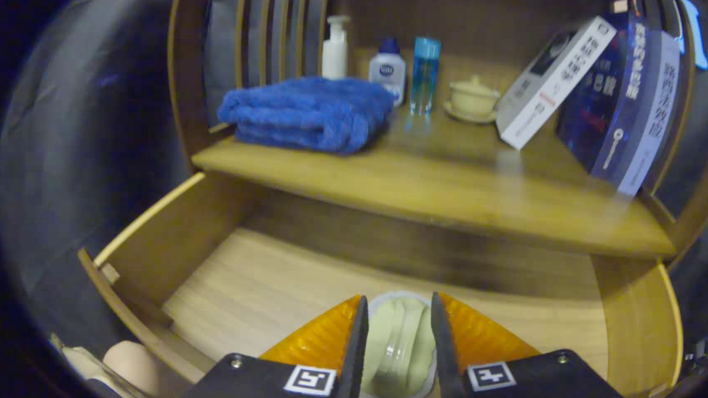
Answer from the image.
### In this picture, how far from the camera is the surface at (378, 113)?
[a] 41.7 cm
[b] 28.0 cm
b

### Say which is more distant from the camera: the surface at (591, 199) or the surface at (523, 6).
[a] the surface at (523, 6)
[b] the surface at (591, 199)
a

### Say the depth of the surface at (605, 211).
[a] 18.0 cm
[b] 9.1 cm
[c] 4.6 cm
a

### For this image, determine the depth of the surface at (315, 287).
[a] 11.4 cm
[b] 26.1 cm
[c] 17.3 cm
b

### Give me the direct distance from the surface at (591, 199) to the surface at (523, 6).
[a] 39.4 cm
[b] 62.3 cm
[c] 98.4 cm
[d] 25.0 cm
a

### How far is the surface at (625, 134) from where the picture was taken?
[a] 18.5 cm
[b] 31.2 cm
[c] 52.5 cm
a

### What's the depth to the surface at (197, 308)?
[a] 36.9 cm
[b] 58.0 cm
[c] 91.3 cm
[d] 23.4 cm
d

